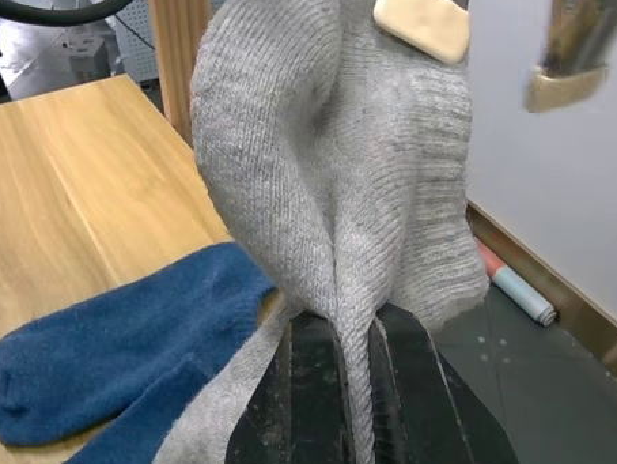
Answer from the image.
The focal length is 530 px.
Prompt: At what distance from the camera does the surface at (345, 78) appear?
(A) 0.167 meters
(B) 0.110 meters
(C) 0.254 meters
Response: B

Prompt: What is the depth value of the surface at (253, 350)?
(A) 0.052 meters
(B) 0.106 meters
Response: B

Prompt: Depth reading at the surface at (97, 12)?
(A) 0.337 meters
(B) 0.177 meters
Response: B

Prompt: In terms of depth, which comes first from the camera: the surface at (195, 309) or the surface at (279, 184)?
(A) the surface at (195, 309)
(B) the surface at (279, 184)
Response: B

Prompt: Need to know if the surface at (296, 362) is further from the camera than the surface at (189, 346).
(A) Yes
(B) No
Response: B

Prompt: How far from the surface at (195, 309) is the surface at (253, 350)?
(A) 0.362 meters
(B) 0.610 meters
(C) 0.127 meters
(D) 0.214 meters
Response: D

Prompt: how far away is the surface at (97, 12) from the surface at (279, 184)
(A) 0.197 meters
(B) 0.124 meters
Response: B

